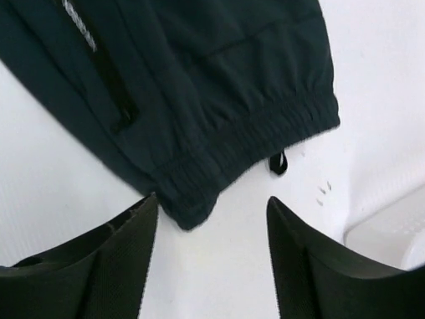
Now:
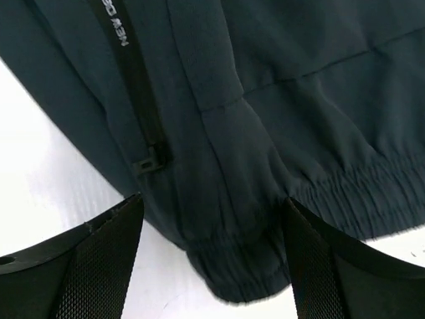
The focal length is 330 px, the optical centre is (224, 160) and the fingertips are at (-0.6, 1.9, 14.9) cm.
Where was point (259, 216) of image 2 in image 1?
[201, 138]
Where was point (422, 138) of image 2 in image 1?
[292, 87]
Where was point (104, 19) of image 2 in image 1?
[79, 35]
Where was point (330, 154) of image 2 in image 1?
[238, 103]
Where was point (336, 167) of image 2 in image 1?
[244, 111]
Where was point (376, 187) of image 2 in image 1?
[271, 119]
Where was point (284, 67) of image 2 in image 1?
[197, 51]
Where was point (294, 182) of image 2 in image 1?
[219, 120]
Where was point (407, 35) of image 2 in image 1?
[266, 27]
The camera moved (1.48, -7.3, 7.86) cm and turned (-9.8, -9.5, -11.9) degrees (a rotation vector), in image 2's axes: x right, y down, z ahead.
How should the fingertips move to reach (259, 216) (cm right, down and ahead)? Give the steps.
Same point in image 1: (201, 138)
Lens distortion: small
Without the rotation = (201, 138) rotated by (9.8, 9.5, 11.9) degrees = (267, 82)
Parallax in y = 82 - 216 = -134 px
Pixels from centre = 82 - 160 = -78 px
Depth = (focal length × move down - pixels from centre × move ahead) / parallax = (330 × (-7.3) - (-78) × 7.86) / (-134) = (-2409 - (-613.08)) / (-134) = -1795.92 / (-134) = 13.4 cm
Right of the camera = (x - centre x) × depth / focal length = (259 - 224) × 13.4 / 330 = 1.4 cm
Down from the camera = (y - centre y) × depth / focal length = (216 - 160) × 13.4 / 330 = 2.3 cm
From the fingertips = (right, down, depth) - fingertips = (1.4, 2.3, 13.4) - (-0.6, 1.9, 14.9) = (2.0, 0.4, -1.5) cm
If I closed now, would that point be between the fingertips? maybe
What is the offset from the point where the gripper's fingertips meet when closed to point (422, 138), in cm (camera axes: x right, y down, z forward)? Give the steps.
Same point in image 1: (292, 87)
Lens distortion: small
Without the rotation = (292, 87) rotated by (9.8, 9.5, 11.9) degrees = (378, 43)
Parallax in y = 43 - 138 = -95 px
Pixels from centre = 43 - 160 = -117 px
Depth = (focal length × move down - pixels from centre × move ahead) / parallax = (330 × (-7.3) - (-117) × 7.86) / (-95) = (-2409 - (-919.62)) / (-95) = -1489.38 / (-95) = 15.7 cm
Right of the camera ≈ 9.6 cm
Down from the camera ≈ -1.1 cm
From the fingertips = (right, down, depth) - fingertips = (9.6, -1.1, 15.7) - (-0.6, 1.9, 14.9) = (10.2, -3.0, 0.8) cm
If I closed now, would that point be between the fingertips? no
